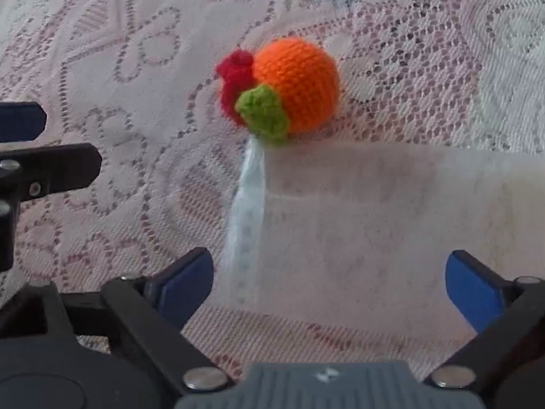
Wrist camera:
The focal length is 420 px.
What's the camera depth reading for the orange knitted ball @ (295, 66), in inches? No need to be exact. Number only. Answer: 7
